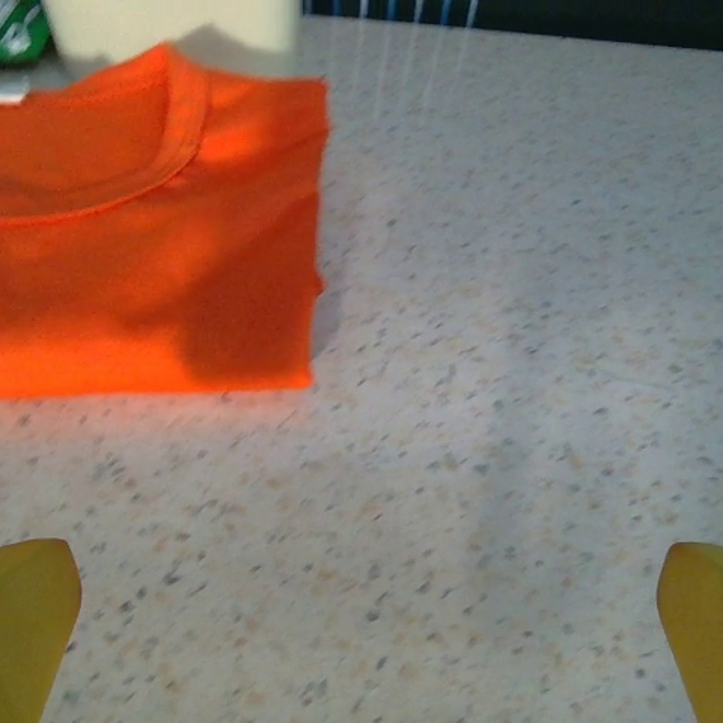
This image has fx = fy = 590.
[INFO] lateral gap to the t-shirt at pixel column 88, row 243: left: 0.095 m
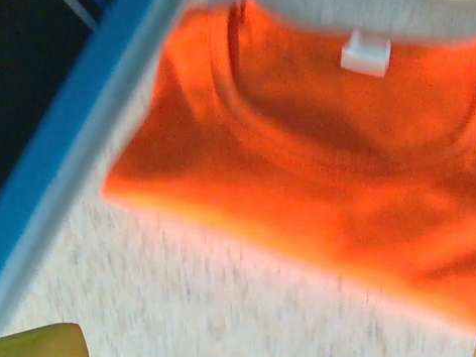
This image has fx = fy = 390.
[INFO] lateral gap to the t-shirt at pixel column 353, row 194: right: 0.041 m
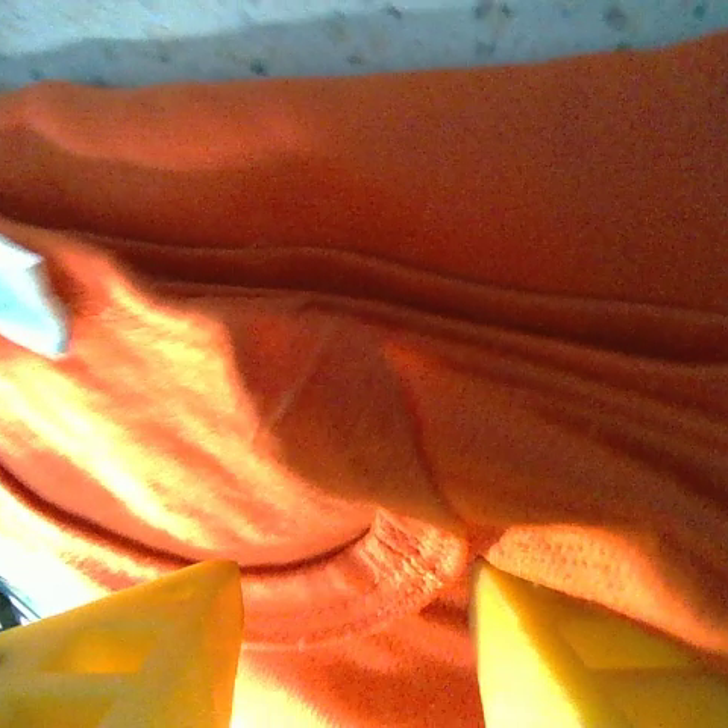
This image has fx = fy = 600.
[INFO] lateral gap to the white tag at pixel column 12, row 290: left: 0.058 m
